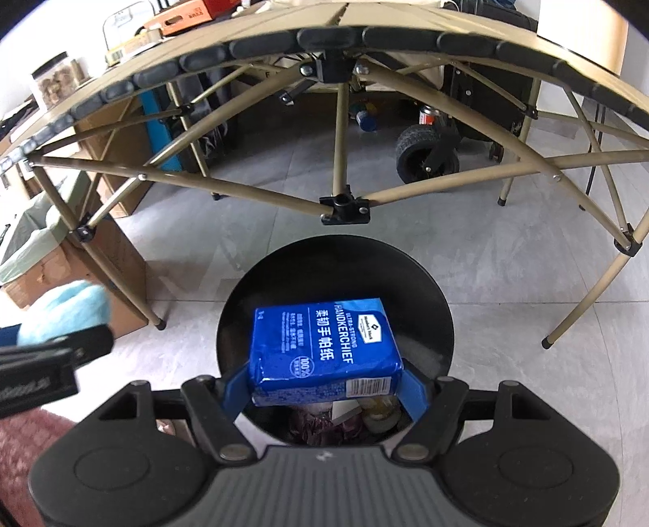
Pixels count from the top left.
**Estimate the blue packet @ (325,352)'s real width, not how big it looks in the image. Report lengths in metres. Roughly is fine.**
Around 0.07 metres, I'd say.

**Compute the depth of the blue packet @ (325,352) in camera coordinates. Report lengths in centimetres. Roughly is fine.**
13 centimetres, roughly.

